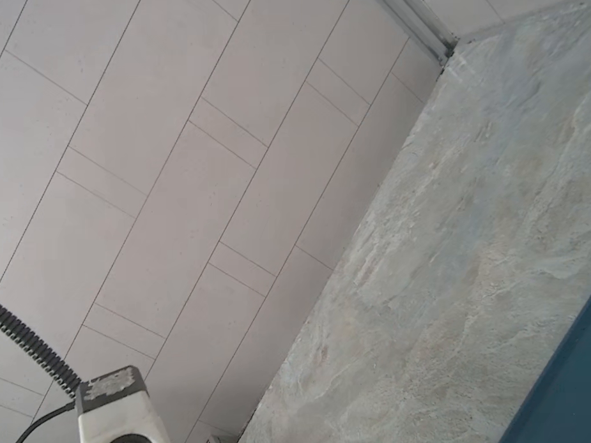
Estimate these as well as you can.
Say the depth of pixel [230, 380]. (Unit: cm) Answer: 72.0 centimetres or so.
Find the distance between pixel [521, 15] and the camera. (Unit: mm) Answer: The depth is 687 millimetres.
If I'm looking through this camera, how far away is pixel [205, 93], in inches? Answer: About 25.7 inches from the camera.
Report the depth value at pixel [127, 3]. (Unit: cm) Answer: I'd say 59.0 centimetres.
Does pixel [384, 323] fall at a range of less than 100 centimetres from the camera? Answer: Yes.
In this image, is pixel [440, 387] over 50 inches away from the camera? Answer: No.
